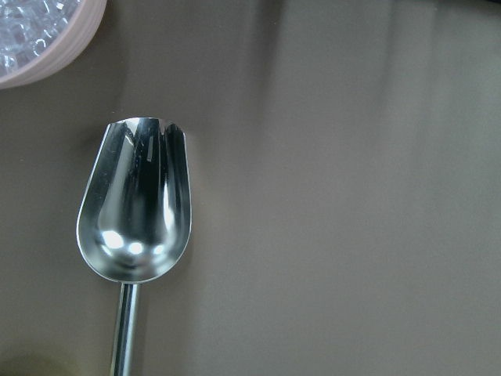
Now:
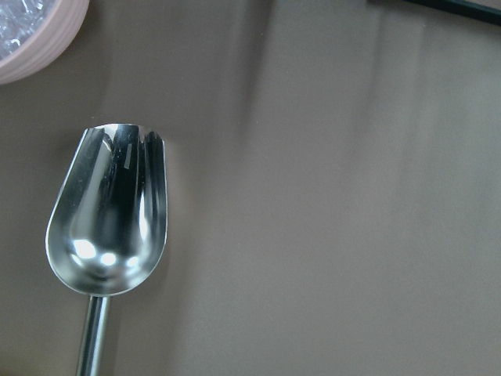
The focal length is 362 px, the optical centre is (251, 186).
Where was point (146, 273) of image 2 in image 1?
[173, 261]
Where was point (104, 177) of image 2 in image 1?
[128, 170]
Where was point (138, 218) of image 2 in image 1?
[163, 208]
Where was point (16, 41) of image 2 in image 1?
[42, 41]
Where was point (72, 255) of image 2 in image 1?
[101, 246]
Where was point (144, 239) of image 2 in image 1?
[169, 228]
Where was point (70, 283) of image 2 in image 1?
[101, 272]
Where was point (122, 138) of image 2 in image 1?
[143, 131]
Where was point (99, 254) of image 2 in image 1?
[126, 243]
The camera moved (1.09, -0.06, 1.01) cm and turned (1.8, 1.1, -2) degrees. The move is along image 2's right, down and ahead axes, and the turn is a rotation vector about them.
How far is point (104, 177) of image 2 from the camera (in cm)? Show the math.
In image 1: (128, 170)
Lens distortion: small
Without the rotation = (128, 170) rotated by (-1.8, -1.1, 2) degrees = (121, 177)
Disparity in x = 121 − 104 = 17 px
Pixels from centre = 121 − 251 = -130 px
Depth = (focal length × move right − pixels from centre × move ahead) / disparity = (362 × 1.09 − (-130) × 1.01) / 17 = (394.58 − (-131.3)) / 17 = 525.88 / 17 = 30.9 cm
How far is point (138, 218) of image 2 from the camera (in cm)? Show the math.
In image 1: (163, 208)
Lens distortion: small
Without the rotation = (163, 208) rotated by (-1.8, -1.1, 2) degrees = (154, 216)
Disparity in x = 154 − 138 = 16 px
Pixels from centre = 154 − 251 = -97 px
Depth = (focal length × move right − pixels from centre × move ahead) / disparity = (362 × 1.09 − (-97) × 1.01) / 16 = (394.58 − (-97.97)) / 16 = 492.55 / 16 = 30.8 cm
